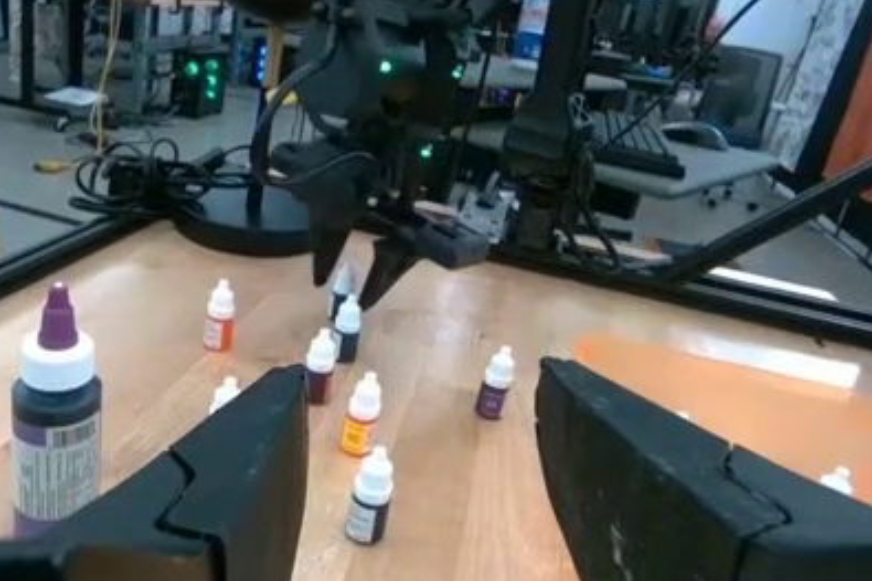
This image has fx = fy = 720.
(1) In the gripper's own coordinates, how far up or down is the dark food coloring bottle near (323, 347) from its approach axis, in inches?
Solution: down 5.8
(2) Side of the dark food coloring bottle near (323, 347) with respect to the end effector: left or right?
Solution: left
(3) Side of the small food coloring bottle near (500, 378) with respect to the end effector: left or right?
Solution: right
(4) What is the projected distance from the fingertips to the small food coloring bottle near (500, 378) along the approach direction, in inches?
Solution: 12.0
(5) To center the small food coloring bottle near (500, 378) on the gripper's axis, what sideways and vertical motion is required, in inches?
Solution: right 3.3, down 6.8
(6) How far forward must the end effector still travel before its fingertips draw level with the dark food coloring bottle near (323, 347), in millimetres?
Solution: 295
